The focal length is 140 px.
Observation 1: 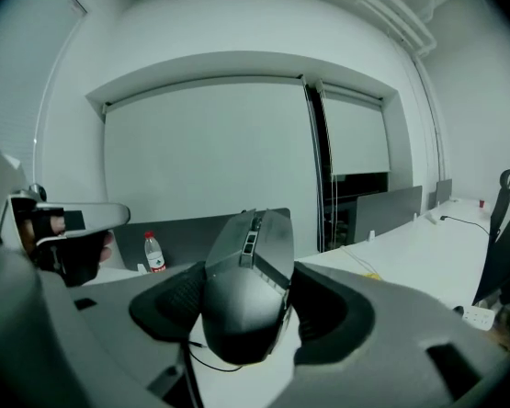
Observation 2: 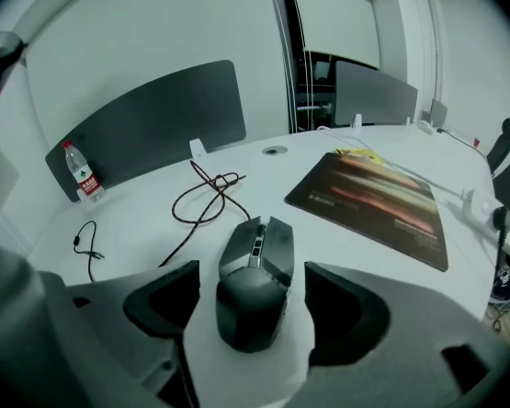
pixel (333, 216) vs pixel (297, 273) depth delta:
4.0cm
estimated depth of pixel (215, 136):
37.6cm
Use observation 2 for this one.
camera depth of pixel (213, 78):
27.3cm
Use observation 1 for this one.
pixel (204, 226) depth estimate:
50.6cm
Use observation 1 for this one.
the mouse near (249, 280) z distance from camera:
8.7cm
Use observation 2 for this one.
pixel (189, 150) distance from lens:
38.3cm
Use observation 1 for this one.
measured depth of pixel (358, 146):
82.4cm
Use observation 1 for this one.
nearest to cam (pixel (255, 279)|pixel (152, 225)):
pixel (255, 279)
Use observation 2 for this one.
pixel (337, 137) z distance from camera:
39.1cm
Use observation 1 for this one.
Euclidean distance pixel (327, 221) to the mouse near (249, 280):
93.5cm
